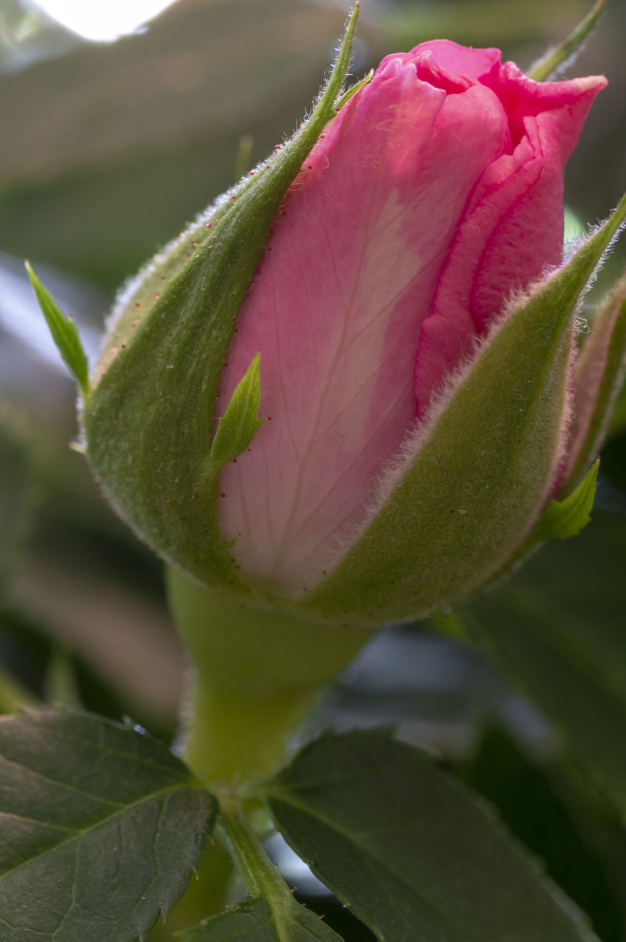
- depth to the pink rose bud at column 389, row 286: 0.054 metres.
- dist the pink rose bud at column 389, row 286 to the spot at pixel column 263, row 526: 0.012 metres.
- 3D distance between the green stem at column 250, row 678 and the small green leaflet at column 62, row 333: 0.020 metres.
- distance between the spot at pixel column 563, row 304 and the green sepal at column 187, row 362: 0.016 metres.
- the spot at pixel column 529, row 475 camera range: 0.057 metres.
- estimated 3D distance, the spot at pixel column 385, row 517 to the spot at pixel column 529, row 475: 0.006 metres.
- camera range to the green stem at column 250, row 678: 0.068 metres.
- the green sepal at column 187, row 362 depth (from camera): 0.056 metres.
